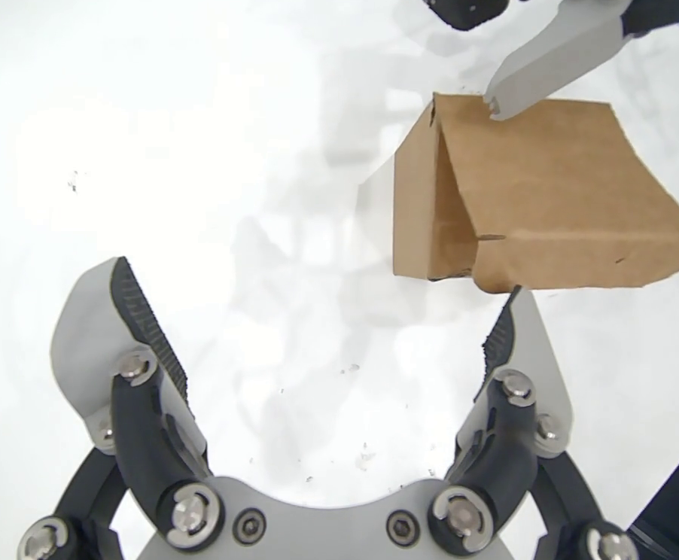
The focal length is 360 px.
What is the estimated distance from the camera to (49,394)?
232 millimetres

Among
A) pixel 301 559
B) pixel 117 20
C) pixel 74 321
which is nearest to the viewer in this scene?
pixel 301 559

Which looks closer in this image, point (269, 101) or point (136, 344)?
point (136, 344)

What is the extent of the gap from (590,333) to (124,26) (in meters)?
0.373

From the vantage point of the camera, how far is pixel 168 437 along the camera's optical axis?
0.234 feet

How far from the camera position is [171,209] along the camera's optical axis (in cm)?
23.0

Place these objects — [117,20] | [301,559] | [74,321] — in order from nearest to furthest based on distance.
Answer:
[301,559]
[74,321]
[117,20]

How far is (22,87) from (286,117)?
0.182 metres

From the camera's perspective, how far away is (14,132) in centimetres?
22.2

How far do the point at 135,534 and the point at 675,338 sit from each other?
40.3 cm

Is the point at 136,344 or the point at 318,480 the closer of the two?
the point at 136,344

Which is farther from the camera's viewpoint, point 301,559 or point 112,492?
point 112,492

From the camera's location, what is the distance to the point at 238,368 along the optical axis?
237 millimetres

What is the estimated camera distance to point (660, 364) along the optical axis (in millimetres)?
249

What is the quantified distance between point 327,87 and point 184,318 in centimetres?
17.8

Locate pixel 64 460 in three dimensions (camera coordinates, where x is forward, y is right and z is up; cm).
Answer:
(23.5, -19.1, -12.6)

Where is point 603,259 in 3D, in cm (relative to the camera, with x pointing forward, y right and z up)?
(11.6, 8.5, 0.7)

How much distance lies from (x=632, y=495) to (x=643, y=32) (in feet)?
0.975

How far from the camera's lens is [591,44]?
0.381 feet

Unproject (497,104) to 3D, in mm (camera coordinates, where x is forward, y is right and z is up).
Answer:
(133, 58, 65)

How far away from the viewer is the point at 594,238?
0.363 ft

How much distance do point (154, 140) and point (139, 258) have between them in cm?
7.8

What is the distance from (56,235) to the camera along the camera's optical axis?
22.7 cm
